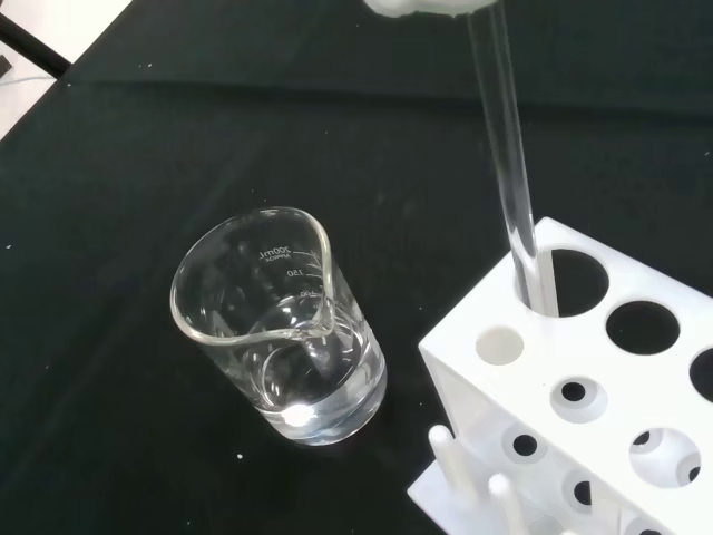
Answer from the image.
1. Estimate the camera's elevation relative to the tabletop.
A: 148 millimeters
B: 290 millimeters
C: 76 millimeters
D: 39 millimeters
B: 290 millimeters
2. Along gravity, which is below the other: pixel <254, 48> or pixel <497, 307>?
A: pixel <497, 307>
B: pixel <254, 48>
B: pixel <254, 48>
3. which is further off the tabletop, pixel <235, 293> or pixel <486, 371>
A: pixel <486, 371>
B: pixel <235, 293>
A: pixel <486, 371>
